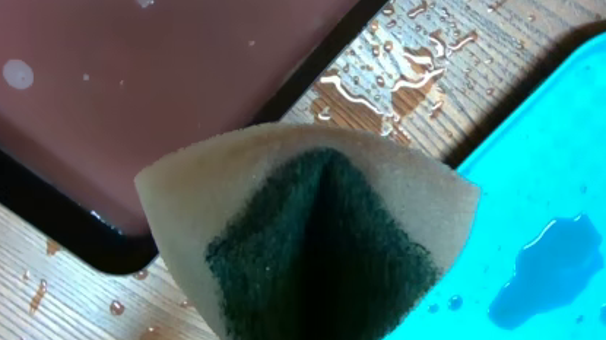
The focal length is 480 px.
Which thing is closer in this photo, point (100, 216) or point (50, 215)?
point (50, 215)

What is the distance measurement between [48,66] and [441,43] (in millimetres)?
229

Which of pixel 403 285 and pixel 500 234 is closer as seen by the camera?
pixel 403 285

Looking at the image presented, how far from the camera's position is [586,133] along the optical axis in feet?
0.993

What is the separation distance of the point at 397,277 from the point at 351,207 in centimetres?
1.1

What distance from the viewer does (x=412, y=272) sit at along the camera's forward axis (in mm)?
63

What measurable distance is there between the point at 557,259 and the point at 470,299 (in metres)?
0.065

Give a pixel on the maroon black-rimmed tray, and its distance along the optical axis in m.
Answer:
(161, 24), 0.265 m

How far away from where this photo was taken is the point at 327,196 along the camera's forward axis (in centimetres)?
6.2

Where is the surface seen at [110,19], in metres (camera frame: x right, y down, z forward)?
(-0.108, -0.084, 0.263)

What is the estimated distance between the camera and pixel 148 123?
0.283 m

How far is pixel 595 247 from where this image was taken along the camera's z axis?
0.331 meters

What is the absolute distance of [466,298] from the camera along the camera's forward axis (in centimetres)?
33.9

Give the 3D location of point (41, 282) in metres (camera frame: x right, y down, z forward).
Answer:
(-0.180, 0.078, 0.321)

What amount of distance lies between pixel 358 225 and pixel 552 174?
0.964 ft

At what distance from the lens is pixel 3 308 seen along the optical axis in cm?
32.6

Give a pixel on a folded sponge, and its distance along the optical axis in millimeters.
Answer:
(313, 250), 63 millimeters

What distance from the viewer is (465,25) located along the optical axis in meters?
0.279

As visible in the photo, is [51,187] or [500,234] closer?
[51,187]
